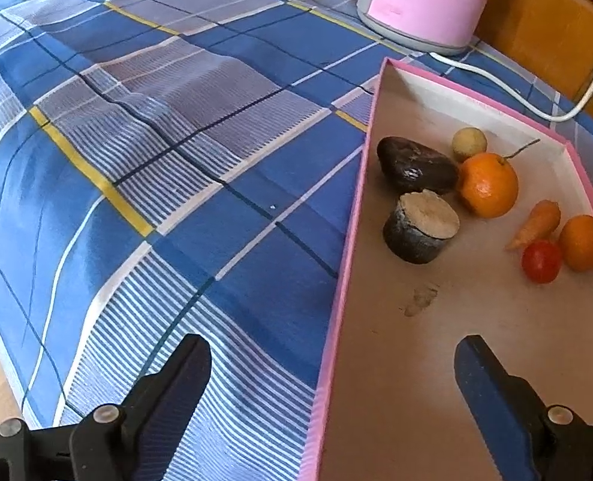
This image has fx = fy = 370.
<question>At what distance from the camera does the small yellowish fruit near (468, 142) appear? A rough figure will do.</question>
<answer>231 mm</answer>
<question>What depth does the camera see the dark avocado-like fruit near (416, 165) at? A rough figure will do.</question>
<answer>185 mm</answer>
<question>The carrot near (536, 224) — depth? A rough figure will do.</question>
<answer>203 mm</answer>
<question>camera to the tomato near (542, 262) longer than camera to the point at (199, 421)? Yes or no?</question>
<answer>yes</answer>
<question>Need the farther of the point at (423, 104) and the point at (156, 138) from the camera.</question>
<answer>the point at (423, 104)</answer>
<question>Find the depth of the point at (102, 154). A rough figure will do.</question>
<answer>192 mm</answer>
